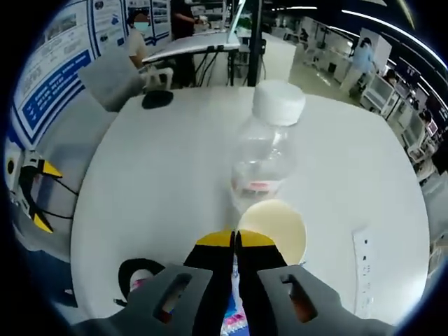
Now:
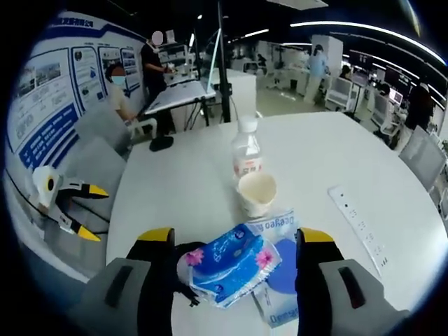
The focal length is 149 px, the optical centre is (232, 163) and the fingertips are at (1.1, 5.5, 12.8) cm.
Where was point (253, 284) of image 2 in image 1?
out of view
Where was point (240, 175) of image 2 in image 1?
[239, 195]
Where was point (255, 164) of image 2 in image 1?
[268, 187]
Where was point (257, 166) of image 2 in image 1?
[271, 191]
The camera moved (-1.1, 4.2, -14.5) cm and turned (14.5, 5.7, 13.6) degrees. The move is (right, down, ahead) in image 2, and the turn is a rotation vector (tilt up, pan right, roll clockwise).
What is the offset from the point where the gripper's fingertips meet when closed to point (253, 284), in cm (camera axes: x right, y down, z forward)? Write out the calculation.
Match in image 1: out of view, so can't triangulate
Estimated depth ≈ 17.1 cm
Right of the camera ≈ 3.2 cm
Down from the camera ≈ 18.9 cm
From the fingertips = (right, down, depth) − fingertips = (3.2, 18.9, 17.1) − (1.1, 5.5, 12.8) = (2.1, 13.4, 4.3) cm
If I closed now, would that point be between the fingertips? no
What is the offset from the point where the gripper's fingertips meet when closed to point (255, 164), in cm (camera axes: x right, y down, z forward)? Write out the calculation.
Match in image 1: (268, 187)
Lens distortion: small
Corrected for the turn = (268, 187) rotated by (-14.5, -5.7, -13.6) degrees = (264, 219)
Shift in y = 219 − 164 = 55 px
Pixels from centre = 219 − 163 = 56 px
Depth = (focal length × move down − pixels from centre × move ahead) ÷ shift = (149 × 4.2 − 56 × (-14.5)) ÷ 55 = (625.8 − (-812)) ÷ 55 = 1437.8 ÷ 55 = 26.1 cm
Right of the camera = (x − centre x) × depth ÷ focal length = (255 − 232) × 26.1 ÷ 149 = 4.0 cm
Down from the camera = (y − centre y) × depth ÷ focal length = (164 − 163) × 26.1 ÷ 149 = 0.2 cm
From the fingertips = (right, down, depth) − fingertips = (4.0, 0.2, 26.1) − (1.1, 5.5, 12.8) = (2.9, -5.3, 13.3) cm
If I closed now, would that point be between the fingertips? no
